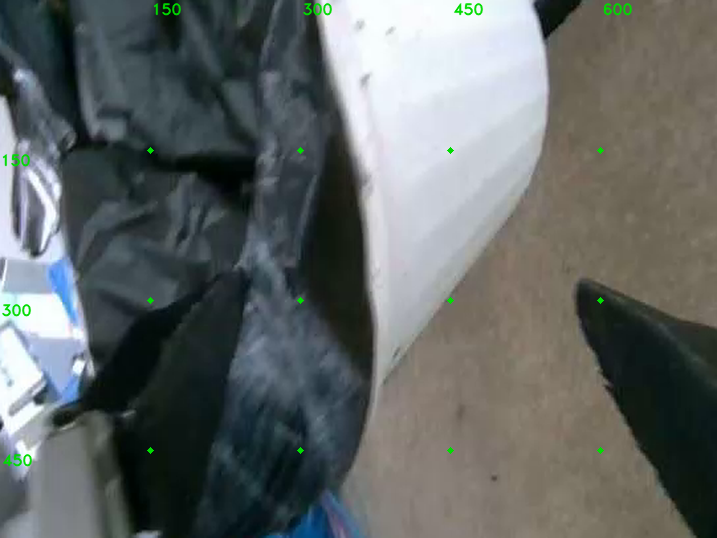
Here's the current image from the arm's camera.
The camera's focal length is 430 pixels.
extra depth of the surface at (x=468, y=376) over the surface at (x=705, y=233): 184mm
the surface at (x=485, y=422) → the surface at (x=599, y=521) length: 161mm
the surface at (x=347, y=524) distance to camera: 721mm
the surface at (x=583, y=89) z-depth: 547mm
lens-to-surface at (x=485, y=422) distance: 590mm
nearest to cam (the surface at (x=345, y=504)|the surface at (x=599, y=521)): the surface at (x=599, y=521)
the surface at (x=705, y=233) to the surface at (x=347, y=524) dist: 590mm
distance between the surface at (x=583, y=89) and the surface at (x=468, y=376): 324mm
